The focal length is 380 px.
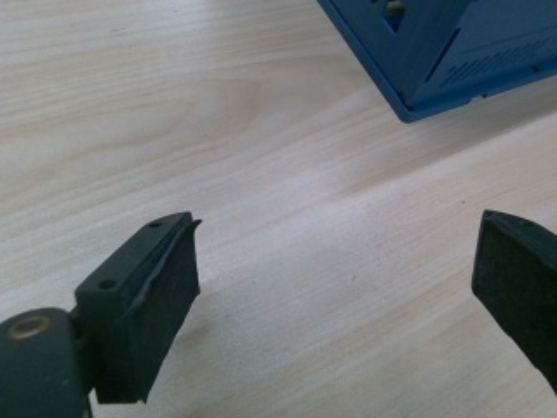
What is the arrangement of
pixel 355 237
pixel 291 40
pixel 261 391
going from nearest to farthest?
pixel 261 391 < pixel 355 237 < pixel 291 40

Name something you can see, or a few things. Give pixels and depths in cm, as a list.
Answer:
- rack (486, 53): 15.1 cm

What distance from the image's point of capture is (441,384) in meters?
0.12

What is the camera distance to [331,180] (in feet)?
0.49

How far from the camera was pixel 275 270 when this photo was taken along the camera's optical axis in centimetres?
13.1

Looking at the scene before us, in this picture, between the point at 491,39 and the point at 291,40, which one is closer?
the point at 491,39

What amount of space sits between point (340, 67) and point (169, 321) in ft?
0.47

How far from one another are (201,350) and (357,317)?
0.05 m

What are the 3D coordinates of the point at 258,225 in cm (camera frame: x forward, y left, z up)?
(13.8, 0.7, -0.6)

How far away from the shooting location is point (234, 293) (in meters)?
0.13

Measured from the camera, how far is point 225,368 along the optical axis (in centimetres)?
11.6

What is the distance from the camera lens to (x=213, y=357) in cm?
11.7

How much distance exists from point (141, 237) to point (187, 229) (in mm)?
11

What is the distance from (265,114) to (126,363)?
11.7cm

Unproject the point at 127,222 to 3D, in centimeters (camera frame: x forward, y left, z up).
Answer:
(13.3, 5.2, -0.4)

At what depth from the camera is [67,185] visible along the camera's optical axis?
5.35 inches

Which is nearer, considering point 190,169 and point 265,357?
point 265,357

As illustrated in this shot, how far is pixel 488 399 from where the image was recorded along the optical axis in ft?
0.39
